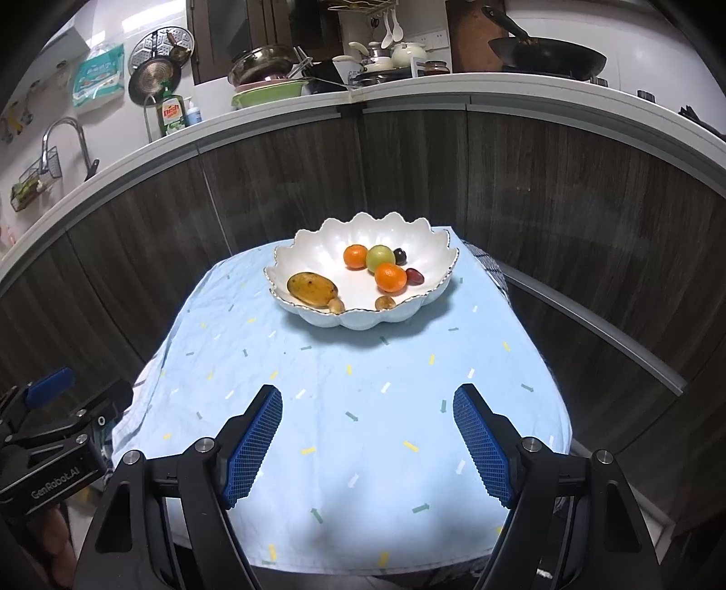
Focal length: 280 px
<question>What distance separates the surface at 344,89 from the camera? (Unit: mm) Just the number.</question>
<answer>929</answer>
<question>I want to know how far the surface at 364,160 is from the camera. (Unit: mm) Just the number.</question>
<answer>741</answer>
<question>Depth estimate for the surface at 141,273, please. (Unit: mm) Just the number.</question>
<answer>529</answer>
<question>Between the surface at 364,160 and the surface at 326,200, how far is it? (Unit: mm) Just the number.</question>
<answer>169</answer>
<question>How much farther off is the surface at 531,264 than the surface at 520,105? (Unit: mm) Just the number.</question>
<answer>157</answer>
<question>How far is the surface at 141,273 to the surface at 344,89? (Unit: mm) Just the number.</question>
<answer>1072</answer>
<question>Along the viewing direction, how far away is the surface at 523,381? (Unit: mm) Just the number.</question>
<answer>270</answer>
